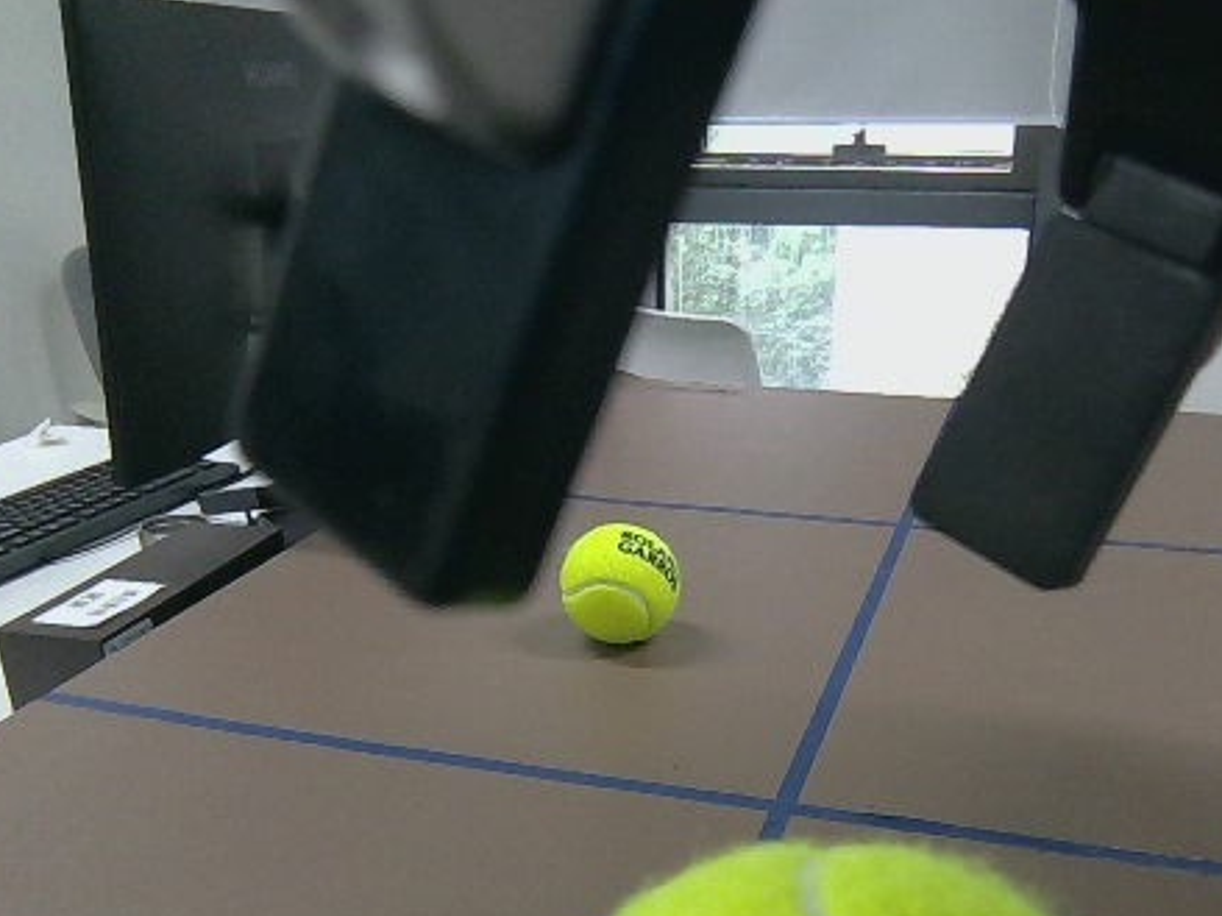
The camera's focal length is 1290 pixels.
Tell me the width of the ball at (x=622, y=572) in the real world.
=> 2.6 inches
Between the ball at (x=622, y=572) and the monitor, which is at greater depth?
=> the monitor
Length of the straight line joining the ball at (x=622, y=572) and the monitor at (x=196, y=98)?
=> 20.4 inches
